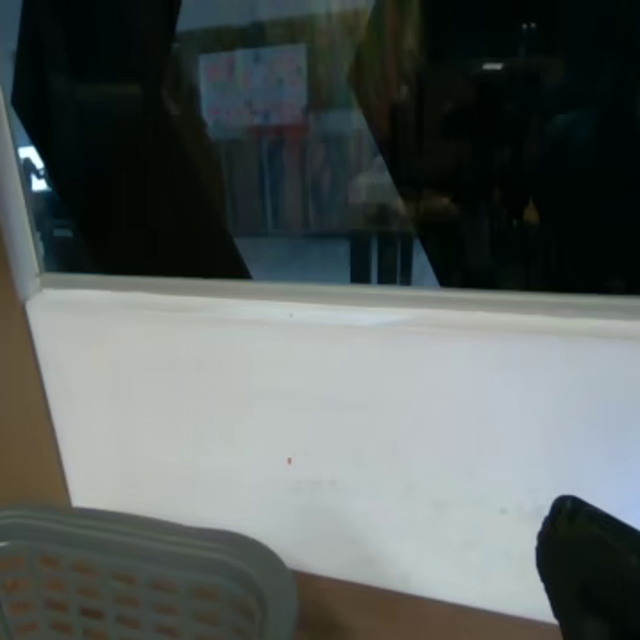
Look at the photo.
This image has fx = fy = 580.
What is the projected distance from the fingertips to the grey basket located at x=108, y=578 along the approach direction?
24.9 centimetres
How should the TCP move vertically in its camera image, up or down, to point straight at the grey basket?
down
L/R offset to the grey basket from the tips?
left 11.8 centimetres
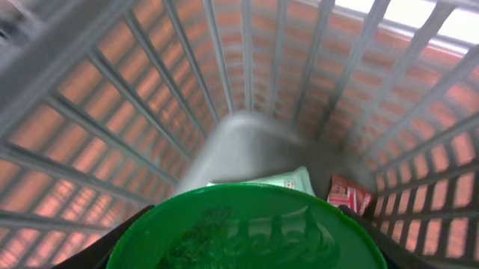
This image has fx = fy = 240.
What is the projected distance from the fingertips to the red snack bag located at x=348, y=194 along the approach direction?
16.3 centimetres
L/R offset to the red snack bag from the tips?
right 13.1 centimetres
